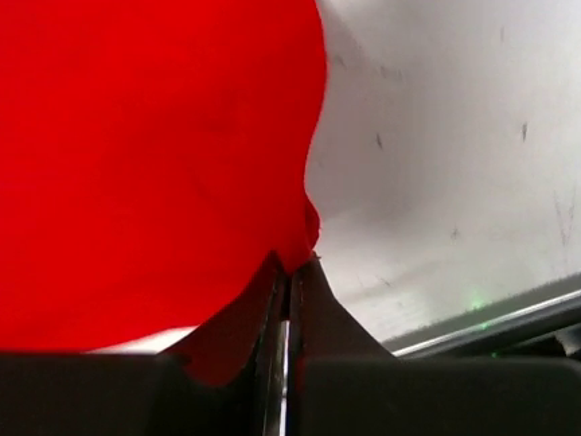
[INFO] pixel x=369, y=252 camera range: 217 mm
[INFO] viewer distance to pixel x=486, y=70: 165 mm
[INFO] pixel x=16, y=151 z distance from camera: 185 mm
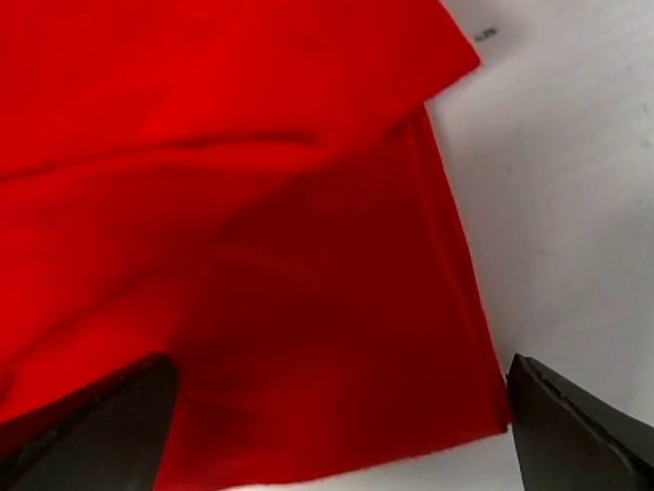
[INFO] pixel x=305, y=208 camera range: 131 mm
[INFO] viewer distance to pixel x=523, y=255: 136 mm
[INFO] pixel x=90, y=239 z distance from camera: 140 mm
